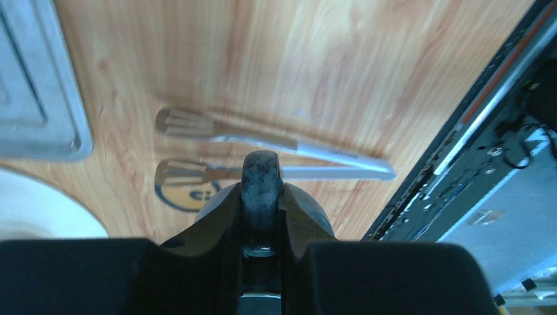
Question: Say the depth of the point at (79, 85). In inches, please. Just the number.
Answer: 10.2

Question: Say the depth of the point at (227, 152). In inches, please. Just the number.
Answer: 13.2

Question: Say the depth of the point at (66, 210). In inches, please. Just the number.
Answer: 14.6

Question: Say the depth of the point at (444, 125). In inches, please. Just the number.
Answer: 13.5

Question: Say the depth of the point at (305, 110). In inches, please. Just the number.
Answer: 12.0

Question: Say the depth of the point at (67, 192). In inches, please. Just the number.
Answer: 14.0

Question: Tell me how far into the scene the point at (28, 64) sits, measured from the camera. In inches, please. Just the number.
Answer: 9.5

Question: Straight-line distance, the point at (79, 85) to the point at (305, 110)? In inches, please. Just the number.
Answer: 8.6

